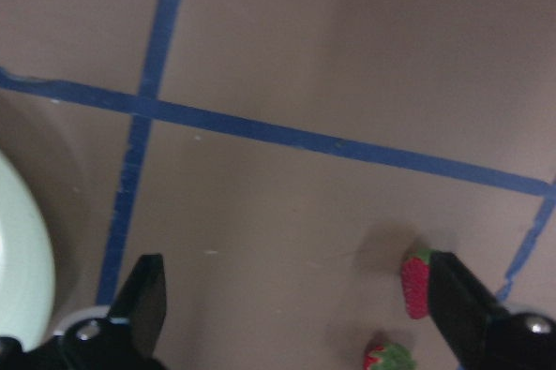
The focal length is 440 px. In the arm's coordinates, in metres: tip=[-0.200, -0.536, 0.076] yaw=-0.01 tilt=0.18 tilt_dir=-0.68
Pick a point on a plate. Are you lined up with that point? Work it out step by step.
Plate: pixel (5, 259)
Spot straight below the gripper: (267, 188)
Gap right in the image ≈ -0.130 m
Gap up in the image ≈ -0.022 m
Image right, in the arm's axes = (cos(yaw), sin(yaw)) = (cos(-0.01), sin(-0.01)) = (1.000, -0.010)
Image up, in the arm's axes = (-sin(yaw), cos(yaw)) = (0.010, 1.000)
Move = gap right · image right + gap up · image up = -0.130 · (1.000, -0.010) + (-0.022) · (0.010, 1.000) = (-0.130, -0.021) m
Target = tip + move = (-0.200, -0.536) + (-0.130, -0.021) = (-0.330, -0.557) m
Length of the move = √((-0.130)² + (-0.021)²) = 0.132 m
Lined up (within 0.02 m)? 0.132 ≥ 0.02, so no
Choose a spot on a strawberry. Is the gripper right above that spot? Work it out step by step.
Strawberry: pixel (415, 268)
Spot straight below the gripper: (267, 188)
Gap right in the image ≈ 0.078 m
Gap up in the image ≈ -0.046 m
Image right, in the arm's axes = (cos(yaw), sin(yaw)) = (cos(-0.01), sin(-0.01)) = (1.000, -0.010)
Image up, in the arm's axes = (-sin(yaw), cos(yaw)) = (0.010, 1.000)
Move = gap right · image right + gap up · image up = 0.078 · (1.000, -0.010) + (-0.046) · (0.010, 1.000) = (0.078, -0.047) m
Target = tip + move = (-0.200, -0.536) + (0.078, -0.047) = (-0.122, -0.583) m
Length of the move = √(0.078² + (-0.047)²) = 0.091 m
Lined up (within 0.02 m)? 0.091 ≥ 0.02, so no
